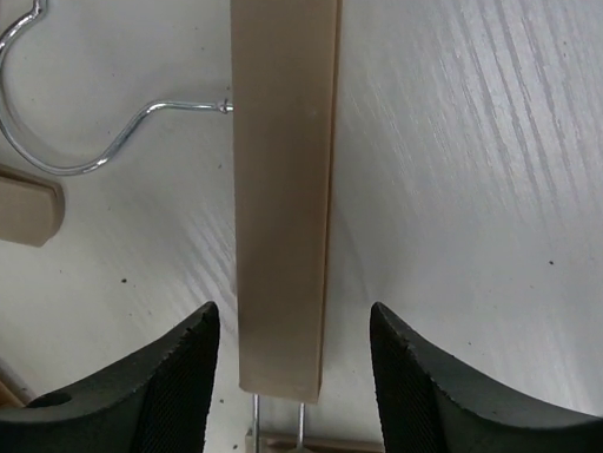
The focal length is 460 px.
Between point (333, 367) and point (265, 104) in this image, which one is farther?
point (333, 367)

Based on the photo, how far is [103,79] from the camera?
141mm

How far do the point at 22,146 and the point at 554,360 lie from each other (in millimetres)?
190

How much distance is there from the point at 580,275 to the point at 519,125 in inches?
2.03

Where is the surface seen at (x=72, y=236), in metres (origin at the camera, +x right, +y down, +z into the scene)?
(-0.079, 0.004, 0.159)

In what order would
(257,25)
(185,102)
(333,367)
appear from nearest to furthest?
(257,25), (185,102), (333,367)

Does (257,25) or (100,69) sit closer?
(257,25)

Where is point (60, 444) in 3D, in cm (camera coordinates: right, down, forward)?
(-2.8, 2.5, 5.2)

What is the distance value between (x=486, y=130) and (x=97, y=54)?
116 millimetres

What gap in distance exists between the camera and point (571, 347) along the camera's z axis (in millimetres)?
149

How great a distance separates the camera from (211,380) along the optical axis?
136 millimetres

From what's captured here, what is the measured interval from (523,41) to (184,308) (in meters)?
0.133

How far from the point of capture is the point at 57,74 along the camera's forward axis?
14.2 cm

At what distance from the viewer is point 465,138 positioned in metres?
0.133

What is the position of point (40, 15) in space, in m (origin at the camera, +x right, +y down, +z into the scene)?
(-0.076, -0.061, 0.138)

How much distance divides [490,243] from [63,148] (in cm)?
13.9

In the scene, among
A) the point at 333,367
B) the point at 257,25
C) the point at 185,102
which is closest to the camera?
the point at 257,25

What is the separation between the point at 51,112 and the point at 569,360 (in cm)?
18.7

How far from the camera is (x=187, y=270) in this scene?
158 mm

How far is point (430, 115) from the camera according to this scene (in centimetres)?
13.3

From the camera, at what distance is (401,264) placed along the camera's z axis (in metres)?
0.148

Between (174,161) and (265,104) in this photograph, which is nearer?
(265,104)

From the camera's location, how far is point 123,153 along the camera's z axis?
14.8cm
